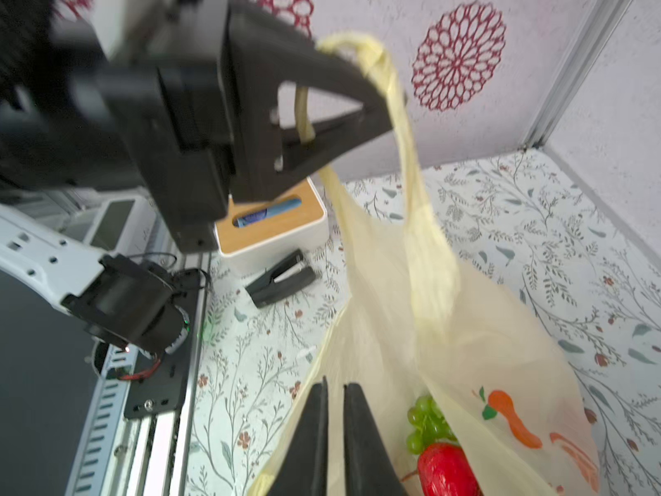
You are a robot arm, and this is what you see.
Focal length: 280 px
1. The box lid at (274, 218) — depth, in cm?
45.0
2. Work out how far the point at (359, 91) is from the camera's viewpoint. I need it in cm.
10.6
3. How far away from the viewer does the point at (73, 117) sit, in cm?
9.7
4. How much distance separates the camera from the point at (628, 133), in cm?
46.5
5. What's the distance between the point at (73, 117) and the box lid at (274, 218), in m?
0.353
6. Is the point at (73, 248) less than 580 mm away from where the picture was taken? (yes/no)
yes
